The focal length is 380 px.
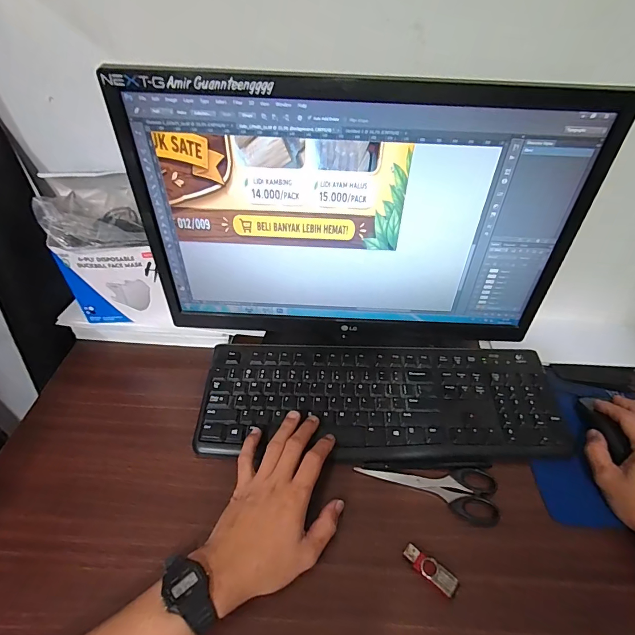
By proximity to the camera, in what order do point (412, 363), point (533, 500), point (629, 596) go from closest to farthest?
point (629, 596), point (533, 500), point (412, 363)

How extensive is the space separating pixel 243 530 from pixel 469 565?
226mm

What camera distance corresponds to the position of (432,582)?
0.342 meters

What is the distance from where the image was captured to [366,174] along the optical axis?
35.5 centimetres

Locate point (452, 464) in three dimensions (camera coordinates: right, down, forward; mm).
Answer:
(155, 168, 424)

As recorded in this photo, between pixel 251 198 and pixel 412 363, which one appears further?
pixel 412 363

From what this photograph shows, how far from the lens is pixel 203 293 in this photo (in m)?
0.458

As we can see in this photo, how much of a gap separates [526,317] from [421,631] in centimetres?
34.3

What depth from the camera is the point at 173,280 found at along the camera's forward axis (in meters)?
0.446

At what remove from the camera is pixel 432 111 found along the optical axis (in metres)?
0.319

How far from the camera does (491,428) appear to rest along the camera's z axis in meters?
0.446

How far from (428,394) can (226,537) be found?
28.0cm

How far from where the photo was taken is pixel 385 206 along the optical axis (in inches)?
14.68

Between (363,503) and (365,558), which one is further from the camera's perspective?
(363,503)

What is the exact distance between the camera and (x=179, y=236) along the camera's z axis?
0.409 metres

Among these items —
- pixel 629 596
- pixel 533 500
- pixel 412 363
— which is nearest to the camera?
pixel 629 596

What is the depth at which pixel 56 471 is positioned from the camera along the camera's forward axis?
42.0 centimetres

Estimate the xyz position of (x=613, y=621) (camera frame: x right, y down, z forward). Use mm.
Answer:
(266, 273, 325)

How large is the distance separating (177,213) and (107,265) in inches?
5.51

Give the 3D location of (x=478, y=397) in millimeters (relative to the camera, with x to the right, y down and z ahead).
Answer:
(204, 101, 471)

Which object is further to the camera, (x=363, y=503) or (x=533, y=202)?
(x=363, y=503)

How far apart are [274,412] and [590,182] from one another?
0.403m

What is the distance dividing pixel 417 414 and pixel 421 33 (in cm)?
44.1
